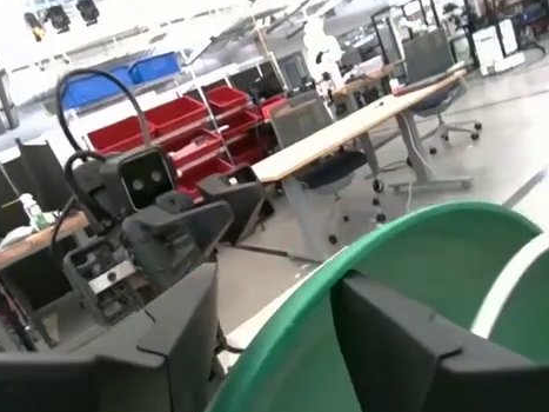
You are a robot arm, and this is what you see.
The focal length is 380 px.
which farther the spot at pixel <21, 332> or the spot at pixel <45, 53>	The spot at pixel <45, 53>.
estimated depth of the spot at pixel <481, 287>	0.15 metres.
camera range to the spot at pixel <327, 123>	3.05 metres.
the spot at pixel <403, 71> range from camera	3.15 metres.
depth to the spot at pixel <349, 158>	2.79 metres.
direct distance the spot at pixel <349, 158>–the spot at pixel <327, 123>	0.43 metres.
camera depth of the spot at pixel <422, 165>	2.94 metres.
